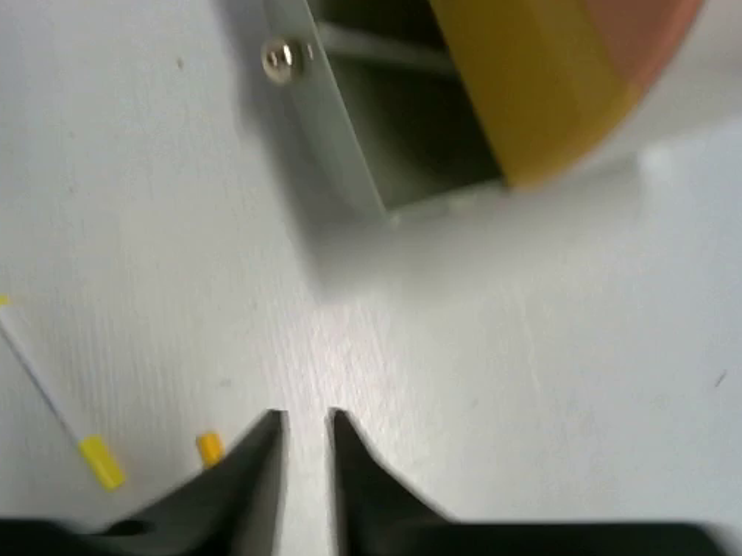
1. Which way must you shift to be aligned with the thin white stick at (374, 43): left or right?
Right
2. How far does the TCP still need to travel forward to reach the level of the thin white stick at (374, 43) (centimeters)?
27.8 centimeters
